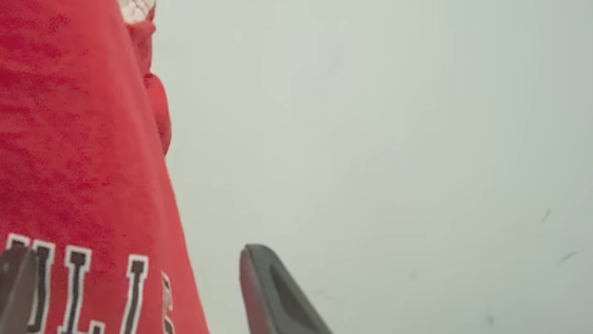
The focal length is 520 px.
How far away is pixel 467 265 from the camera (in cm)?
58.0

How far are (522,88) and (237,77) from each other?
10.61 inches

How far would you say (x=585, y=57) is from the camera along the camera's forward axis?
0.513 metres

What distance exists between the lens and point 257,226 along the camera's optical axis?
0.627 metres

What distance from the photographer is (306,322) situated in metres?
0.088

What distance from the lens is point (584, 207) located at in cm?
54.2

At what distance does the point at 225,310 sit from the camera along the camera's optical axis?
0.656 m

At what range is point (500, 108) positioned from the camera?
0.538 metres

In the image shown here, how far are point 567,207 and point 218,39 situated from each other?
1.244 feet

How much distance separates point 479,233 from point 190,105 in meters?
0.338

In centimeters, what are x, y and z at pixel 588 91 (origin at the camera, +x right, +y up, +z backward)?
(24.2, 6.1, -51.9)

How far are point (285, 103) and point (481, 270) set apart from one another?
0.267m

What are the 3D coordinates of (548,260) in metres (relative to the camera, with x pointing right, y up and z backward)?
(0.239, -0.093, -0.560)

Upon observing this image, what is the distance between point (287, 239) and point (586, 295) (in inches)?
11.63

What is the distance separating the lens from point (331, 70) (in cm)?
56.7

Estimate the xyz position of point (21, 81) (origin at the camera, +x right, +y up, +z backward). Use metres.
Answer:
(-0.055, 0.018, -0.097)

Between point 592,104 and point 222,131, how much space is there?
345 mm

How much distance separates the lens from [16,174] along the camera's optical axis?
0.098m
